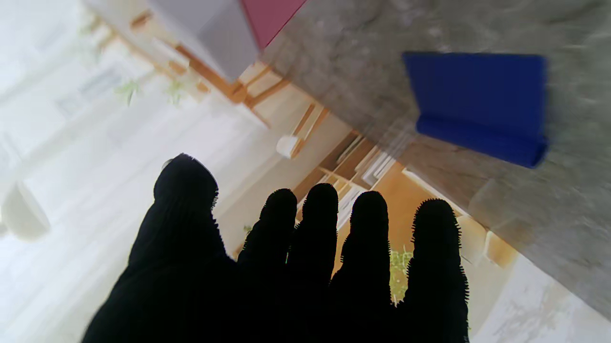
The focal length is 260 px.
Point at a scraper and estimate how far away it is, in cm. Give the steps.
Position in the image: (477, 103)
Edges: (419, 107), (544, 112)
Span in pixels = √((544 - 419)² + (112 - 107)²) = 125 px
Real span ≈ 10.8 cm
Distance from the camera = focal length · real span / span in pixels = 260 · 10.8 / 125 = 22.5 cm
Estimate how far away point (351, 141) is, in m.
0.546
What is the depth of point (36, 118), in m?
0.567
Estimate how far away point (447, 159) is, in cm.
36.6
